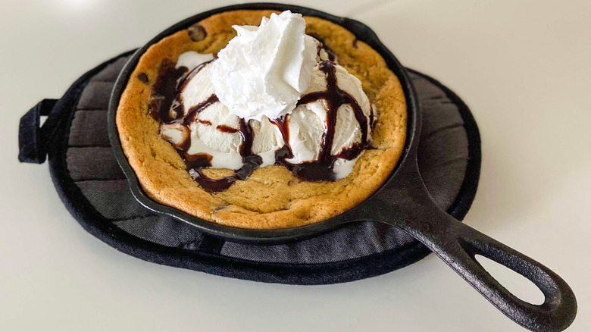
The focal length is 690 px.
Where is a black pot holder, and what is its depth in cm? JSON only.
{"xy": [208, 252], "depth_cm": 35.9}
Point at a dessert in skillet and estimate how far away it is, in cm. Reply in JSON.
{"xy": [262, 120], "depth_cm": 36.6}
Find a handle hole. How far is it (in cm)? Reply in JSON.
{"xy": [512, 281], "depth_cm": 36.0}
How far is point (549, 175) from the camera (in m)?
0.403
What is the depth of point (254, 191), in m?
0.360
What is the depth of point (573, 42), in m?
0.473
